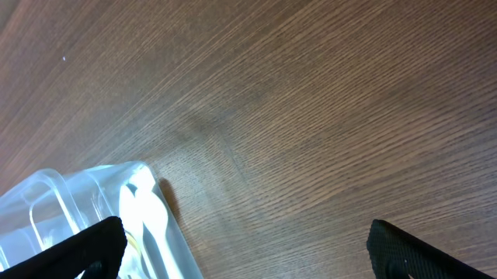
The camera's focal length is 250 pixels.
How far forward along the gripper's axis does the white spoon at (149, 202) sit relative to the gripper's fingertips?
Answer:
5.5 in.
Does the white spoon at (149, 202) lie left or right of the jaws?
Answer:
Left.
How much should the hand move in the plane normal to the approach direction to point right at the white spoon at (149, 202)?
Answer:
Left 4.1 in, down 4.0 in.
